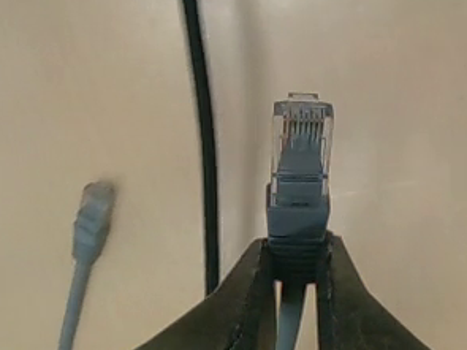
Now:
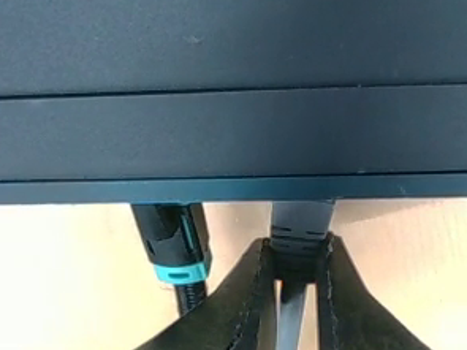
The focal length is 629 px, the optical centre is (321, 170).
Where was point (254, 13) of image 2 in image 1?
out of view
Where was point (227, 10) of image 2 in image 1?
out of view
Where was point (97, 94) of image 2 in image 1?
out of view
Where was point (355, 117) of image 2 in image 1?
out of view
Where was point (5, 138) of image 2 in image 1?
out of view
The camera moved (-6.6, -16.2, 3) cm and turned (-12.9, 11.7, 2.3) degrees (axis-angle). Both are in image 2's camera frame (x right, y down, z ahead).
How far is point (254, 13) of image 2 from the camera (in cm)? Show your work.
Same point in image 1: out of view, so can't triangulate
Depth by eye ≈ 8.8 cm
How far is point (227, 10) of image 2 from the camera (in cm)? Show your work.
Same point in image 1: out of view, so can't triangulate
Depth by eye ≈ 8.8 cm
